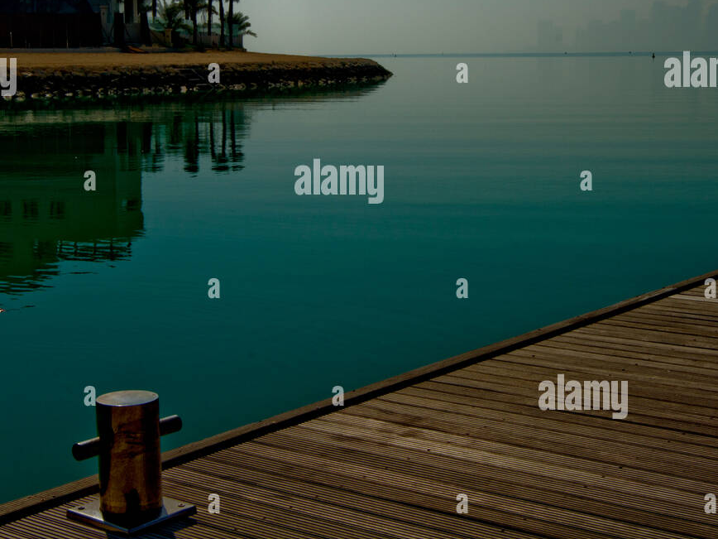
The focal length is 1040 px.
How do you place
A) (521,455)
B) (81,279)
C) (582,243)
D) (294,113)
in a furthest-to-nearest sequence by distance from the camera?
(294,113), (582,243), (81,279), (521,455)

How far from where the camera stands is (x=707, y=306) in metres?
10.7

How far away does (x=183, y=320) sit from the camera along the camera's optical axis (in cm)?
1309

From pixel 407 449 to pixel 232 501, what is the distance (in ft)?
4.30

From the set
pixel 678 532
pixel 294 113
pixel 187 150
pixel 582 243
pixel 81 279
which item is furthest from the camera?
pixel 294 113

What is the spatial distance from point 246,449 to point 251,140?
31.6 metres

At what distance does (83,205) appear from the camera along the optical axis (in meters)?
22.4

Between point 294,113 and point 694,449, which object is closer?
point 694,449

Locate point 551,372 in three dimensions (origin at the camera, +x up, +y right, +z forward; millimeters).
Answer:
(-817, 1537, 8407)

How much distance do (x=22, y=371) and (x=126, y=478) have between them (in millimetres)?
5854

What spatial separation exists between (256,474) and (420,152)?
28.7 meters

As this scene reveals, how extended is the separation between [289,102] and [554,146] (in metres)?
29.6

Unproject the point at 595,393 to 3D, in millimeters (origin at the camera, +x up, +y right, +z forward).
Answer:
(-915, 1745, 7790)

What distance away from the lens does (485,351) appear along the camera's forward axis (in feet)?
29.4

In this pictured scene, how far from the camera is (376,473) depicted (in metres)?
6.31

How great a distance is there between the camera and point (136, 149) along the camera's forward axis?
33689 mm

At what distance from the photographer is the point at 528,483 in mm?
6164

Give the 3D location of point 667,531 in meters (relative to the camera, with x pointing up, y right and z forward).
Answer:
(-1.36, 1.61, 5.53)

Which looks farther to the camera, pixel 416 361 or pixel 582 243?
pixel 582 243

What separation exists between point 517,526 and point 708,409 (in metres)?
2.52

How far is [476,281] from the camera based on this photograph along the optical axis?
50.1 feet

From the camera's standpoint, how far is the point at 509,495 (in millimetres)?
5991

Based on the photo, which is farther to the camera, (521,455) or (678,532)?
(521,455)
